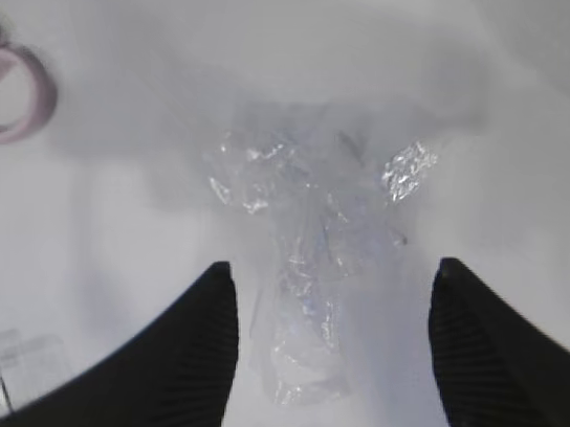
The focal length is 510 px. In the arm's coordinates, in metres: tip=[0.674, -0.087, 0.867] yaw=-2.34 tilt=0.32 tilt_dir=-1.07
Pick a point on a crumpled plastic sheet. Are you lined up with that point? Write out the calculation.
Crumpled plastic sheet: pixel (309, 250)
Going straight down, the gripper lands at: (311, 211)
Gap right in the picture ≈ -0.001 m
Gap up in the picture ≈ -0.015 m
Picture right, in the arm's axes = (cos(yaw), sin(yaw)) = (cos(-2.34), sin(-2.34)) = (-0.696, -0.718)
Picture up, in the arm's axes = (-sin(yaw), cos(yaw)) = (0.718, -0.696)
Move = gap right × picture right + gap up × picture up = -0.001 × (-0.696, -0.718) + (-0.015) × (0.718, -0.696) = (-0.010, 0.011) m
Goal = tip + move = (0.674, -0.087) + (-0.010, 0.011) = (0.664, -0.076) m
Length of the move = √((-0.010)² + 0.011²) = 0.015 m
Lined up (within 0.02 m)? 0.015 < 0.02, so yes
